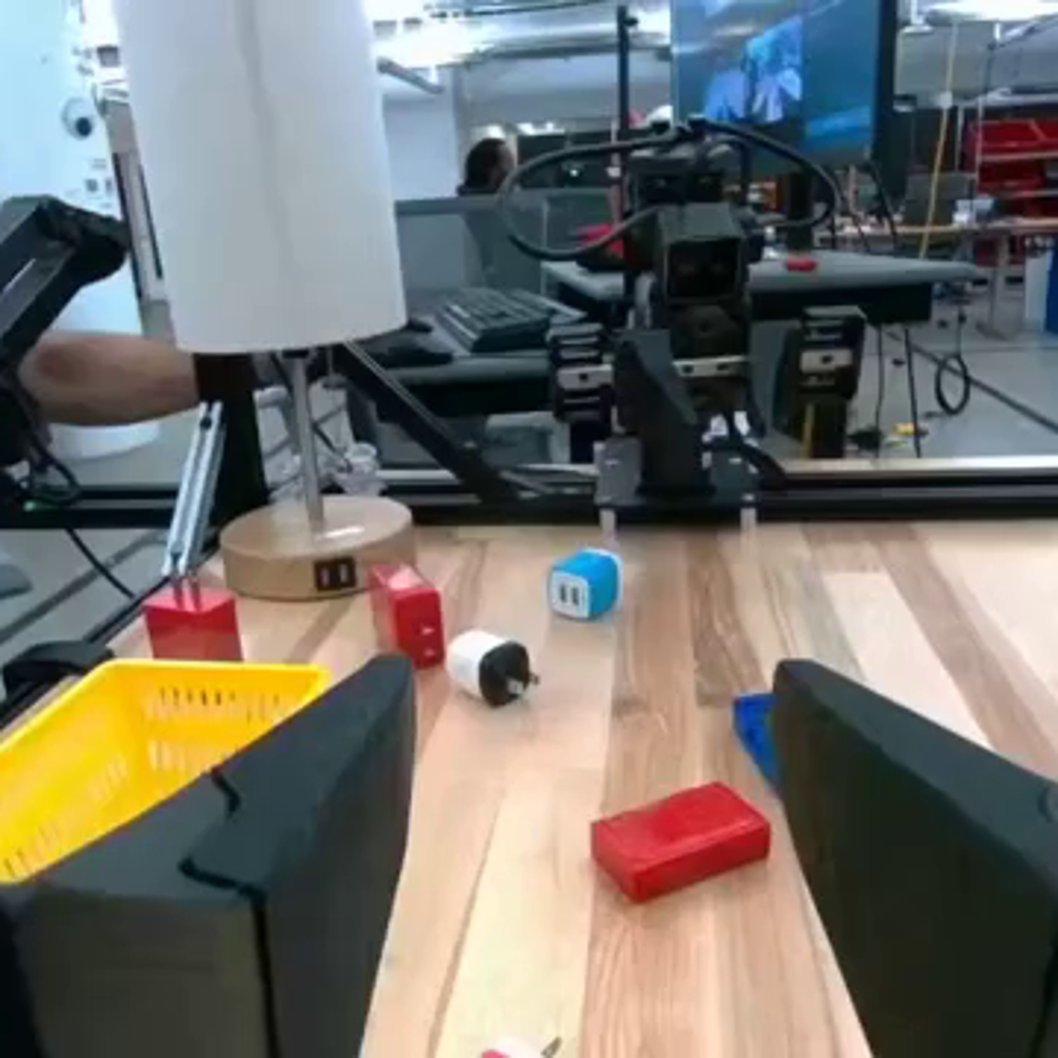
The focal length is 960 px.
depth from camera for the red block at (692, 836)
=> Approx. 14 inches
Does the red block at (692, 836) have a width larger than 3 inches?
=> No
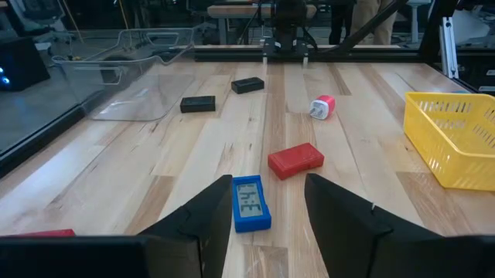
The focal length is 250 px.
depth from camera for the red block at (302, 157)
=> Approx. 12 inches
